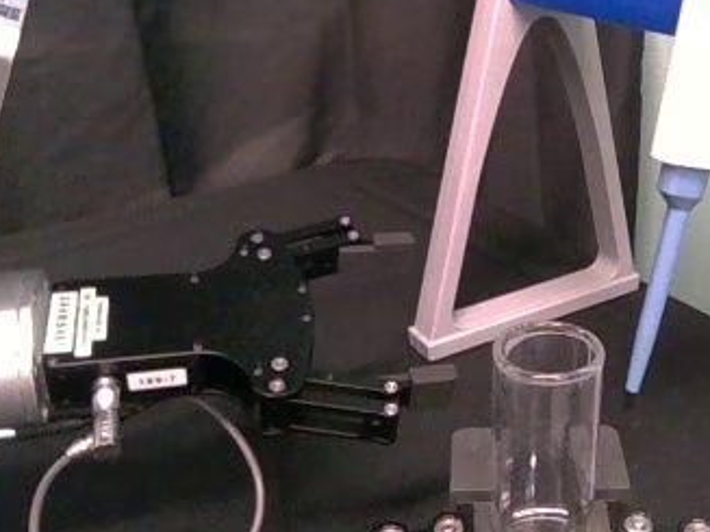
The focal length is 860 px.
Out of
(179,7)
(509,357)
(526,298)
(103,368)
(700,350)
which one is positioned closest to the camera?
(509,357)

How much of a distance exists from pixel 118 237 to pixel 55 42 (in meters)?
0.161

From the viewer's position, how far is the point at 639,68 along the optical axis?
0.846m

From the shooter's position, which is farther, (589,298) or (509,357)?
(589,298)

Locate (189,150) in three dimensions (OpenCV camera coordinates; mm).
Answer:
(-145, -104, 783)

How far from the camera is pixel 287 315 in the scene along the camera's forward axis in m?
0.352

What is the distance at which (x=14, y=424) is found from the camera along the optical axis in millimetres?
336

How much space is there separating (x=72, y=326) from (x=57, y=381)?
0.020 m

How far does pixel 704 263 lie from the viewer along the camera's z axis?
0.910m

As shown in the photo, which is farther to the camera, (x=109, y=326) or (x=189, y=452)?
(x=189, y=452)

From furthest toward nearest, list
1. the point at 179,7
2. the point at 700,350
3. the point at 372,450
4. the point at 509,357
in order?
the point at 179,7 → the point at 700,350 → the point at 372,450 → the point at 509,357

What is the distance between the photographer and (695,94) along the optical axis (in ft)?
0.990

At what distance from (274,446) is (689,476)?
0.212 meters

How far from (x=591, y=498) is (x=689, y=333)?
0.415 meters

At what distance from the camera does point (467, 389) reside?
49.1cm

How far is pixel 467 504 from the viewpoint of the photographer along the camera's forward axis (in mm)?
149

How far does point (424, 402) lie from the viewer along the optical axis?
348 mm

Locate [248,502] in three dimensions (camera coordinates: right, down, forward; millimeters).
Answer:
(-48, 110, 422)

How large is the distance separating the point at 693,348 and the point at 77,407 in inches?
13.91

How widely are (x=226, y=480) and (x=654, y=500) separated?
0.685 ft

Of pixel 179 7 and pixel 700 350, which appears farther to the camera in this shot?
pixel 179 7

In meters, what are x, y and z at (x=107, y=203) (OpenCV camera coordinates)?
(-0.209, -0.056, 0.762)

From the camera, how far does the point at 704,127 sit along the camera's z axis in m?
0.303
